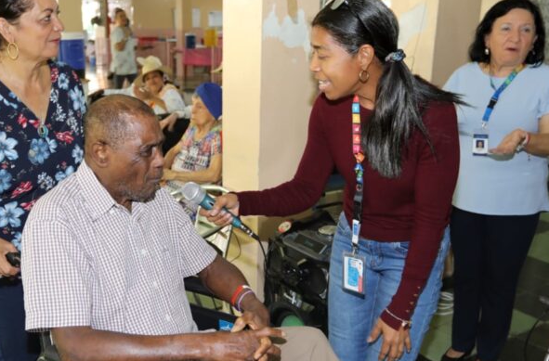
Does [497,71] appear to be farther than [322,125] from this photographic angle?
Yes

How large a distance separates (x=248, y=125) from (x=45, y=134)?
1120mm

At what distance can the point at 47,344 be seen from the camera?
4.48 feet

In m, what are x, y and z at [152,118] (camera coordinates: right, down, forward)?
(-0.31, -0.16, 1.43)

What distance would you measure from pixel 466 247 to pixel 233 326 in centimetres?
130

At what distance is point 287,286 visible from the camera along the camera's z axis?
2.57 m

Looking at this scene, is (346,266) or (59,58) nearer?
(346,266)

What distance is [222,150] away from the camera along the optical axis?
2981mm

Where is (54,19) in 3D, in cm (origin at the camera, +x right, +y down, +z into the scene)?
(-66, -48, 164)

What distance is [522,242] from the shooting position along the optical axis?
237cm

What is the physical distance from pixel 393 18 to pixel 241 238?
5.22 feet

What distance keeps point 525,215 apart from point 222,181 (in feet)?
4.84

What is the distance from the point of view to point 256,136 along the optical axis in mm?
2591

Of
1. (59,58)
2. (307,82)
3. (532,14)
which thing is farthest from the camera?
(59,58)

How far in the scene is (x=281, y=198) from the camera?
1849 millimetres

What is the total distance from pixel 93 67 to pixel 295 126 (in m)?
16.9

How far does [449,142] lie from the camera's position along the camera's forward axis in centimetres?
150

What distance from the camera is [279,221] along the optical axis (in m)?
2.85

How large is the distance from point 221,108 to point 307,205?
1499 millimetres

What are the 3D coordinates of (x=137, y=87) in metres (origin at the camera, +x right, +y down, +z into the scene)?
(-1.29, -0.87, 5.22)

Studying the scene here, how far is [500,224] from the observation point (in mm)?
2348

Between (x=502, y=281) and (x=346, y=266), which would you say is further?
(x=502, y=281)

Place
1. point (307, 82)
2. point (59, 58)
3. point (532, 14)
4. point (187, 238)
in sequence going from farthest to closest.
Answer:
point (59, 58) → point (307, 82) → point (532, 14) → point (187, 238)
